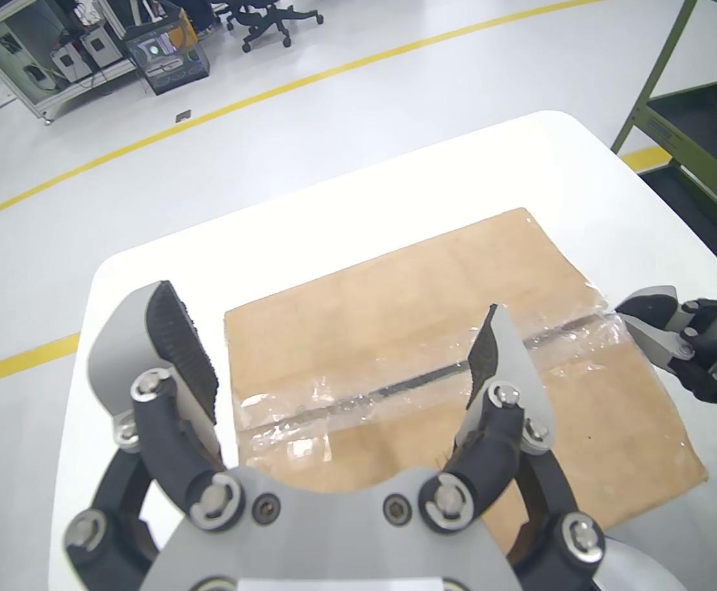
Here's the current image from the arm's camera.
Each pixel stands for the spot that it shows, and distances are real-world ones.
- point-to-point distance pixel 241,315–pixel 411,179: 0.41 m
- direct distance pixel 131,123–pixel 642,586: 3.15 m
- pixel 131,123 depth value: 2.11 m
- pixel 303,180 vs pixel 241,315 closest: pixel 241,315
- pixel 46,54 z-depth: 2.15 m
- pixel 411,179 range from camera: 0.57 m
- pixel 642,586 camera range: 0.29 m
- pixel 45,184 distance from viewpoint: 1.93 m
